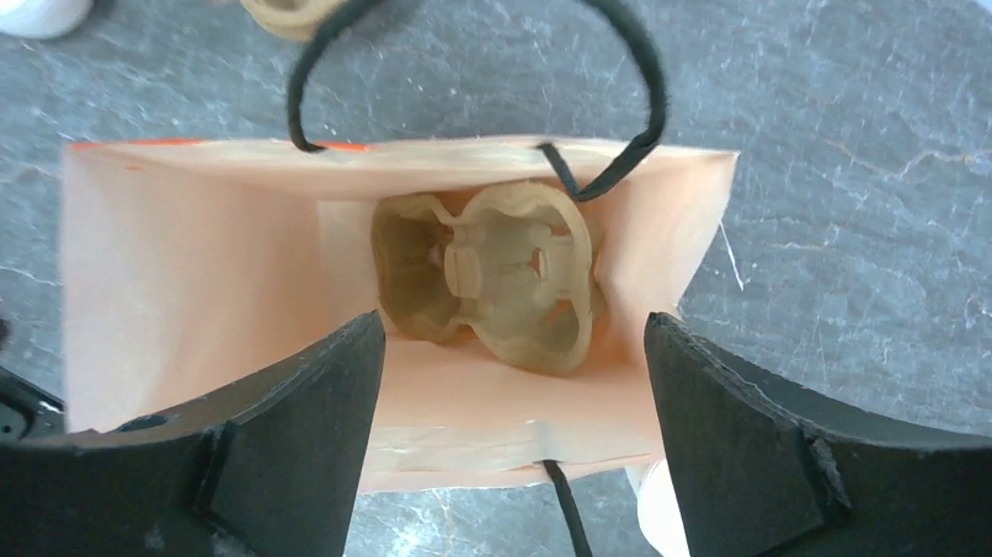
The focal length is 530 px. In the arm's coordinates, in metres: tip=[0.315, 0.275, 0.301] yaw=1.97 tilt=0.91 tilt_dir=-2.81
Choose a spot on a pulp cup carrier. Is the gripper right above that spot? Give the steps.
Pulp cup carrier: pixel (492, 276)
Spot straight below the gripper: (488, 294)
Error right in the image ≈ 0.003 m
Error up in the image ≈ 0.012 m
Image right, in the arm's axes = (cos(yaw), sin(yaw)) = (cos(1.97), sin(1.97)) = (-0.389, 0.921)
Image up, in the arm's axes = (-sin(yaw), cos(yaw)) = (-0.921, -0.389)
Move = error right × image right + error up × image up = 0.003 × (-0.389, 0.921) + 0.012 × (-0.921, -0.389) = (-0.012, -0.002) m
Goal = tip + move = (0.315, 0.275) + (-0.012, -0.002) = (0.303, 0.273) m
Distance to move = √((-0.012)² + (-0.002)²) = 0.012 m
Lined up (within 0.02 m)? 0.012 < 0.02, so yes
